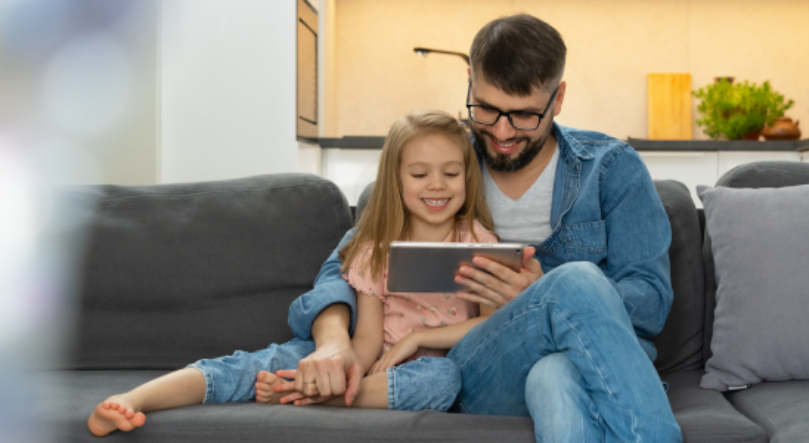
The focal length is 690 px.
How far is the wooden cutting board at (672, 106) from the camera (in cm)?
415.6
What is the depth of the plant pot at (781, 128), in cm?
331.4
